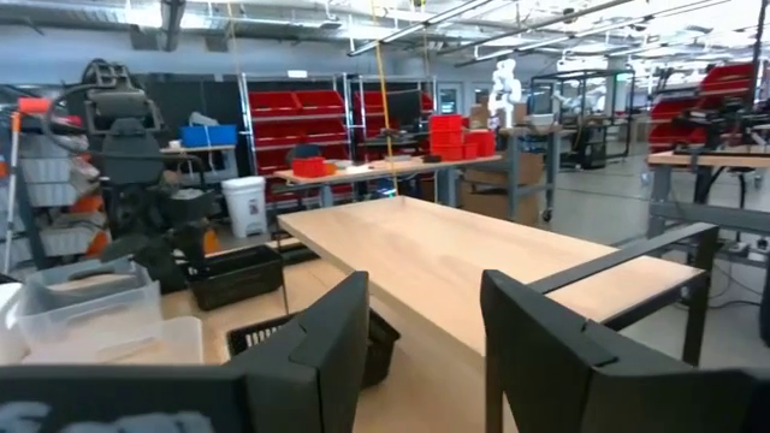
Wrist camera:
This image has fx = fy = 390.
Question: To reach the black basket at (380,353), how far do I go left or right, up or down, forward or back, in inches?
Answer: left by 0.7in / down by 8.1in / forward by 8.6in

